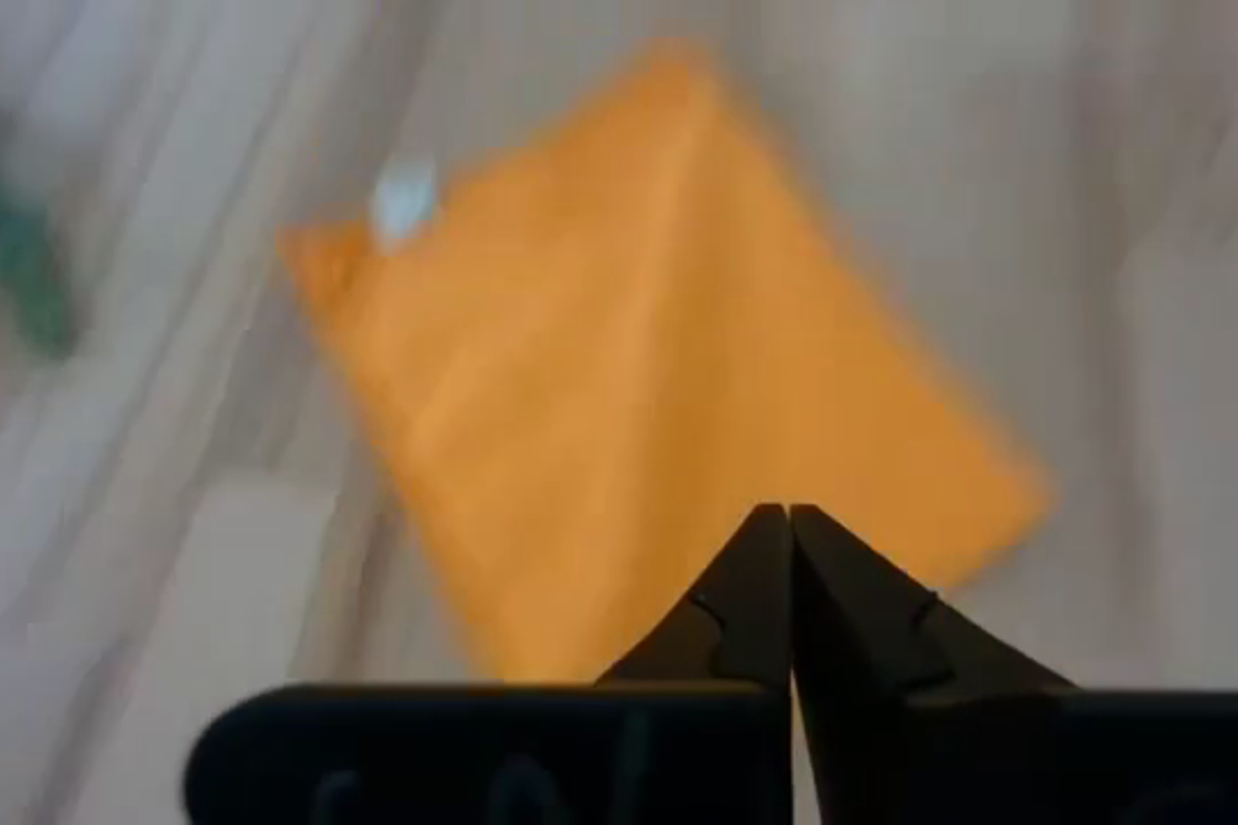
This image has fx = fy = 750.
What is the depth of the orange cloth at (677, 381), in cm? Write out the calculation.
Actual span ≈ 15.1 cm
Edges: (413, 514), (868, 286)
Span in the image = √((868 - 413)² + (514 - 286)²) = 509 px
Depth = focal length · actual span / span in the image = 750 · 15.1 / 509 = 22.2 cm
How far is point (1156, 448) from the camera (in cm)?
21.0
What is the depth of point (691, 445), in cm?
21.3
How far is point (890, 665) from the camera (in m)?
0.062
